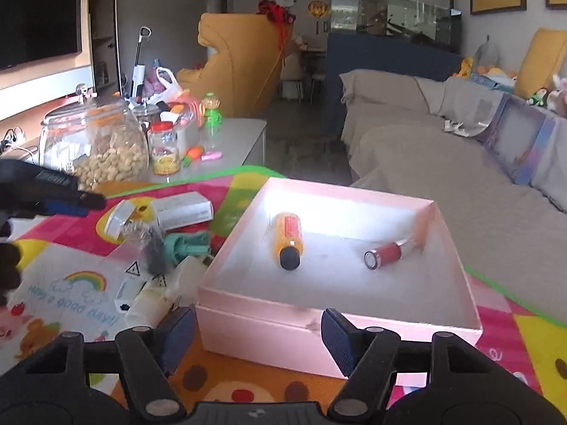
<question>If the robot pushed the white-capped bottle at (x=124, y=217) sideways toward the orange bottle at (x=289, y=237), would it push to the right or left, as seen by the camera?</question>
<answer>Right.</answer>
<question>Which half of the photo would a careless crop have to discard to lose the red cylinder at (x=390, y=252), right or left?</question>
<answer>Right.</answer>
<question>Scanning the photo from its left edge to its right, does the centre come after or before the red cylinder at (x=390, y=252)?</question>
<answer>Before.</answer>
